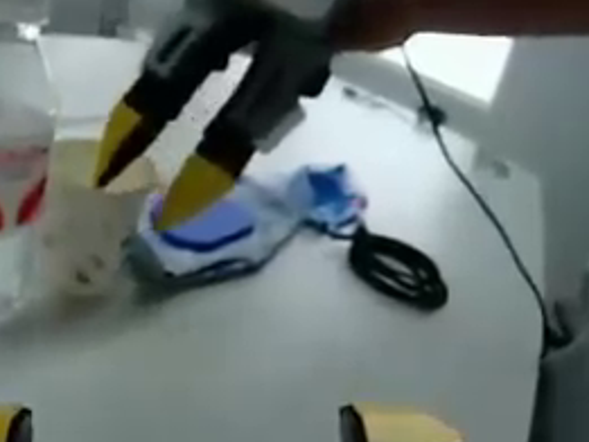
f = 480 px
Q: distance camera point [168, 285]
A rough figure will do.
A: approximately 32 cm
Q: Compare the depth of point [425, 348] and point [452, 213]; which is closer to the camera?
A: point [425, 348]
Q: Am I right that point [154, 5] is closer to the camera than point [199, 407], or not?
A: no
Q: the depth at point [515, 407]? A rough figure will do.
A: approximately 34 cm
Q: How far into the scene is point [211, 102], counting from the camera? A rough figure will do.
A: approximately 83 cm
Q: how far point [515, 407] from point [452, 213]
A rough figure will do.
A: approximately 45 cm
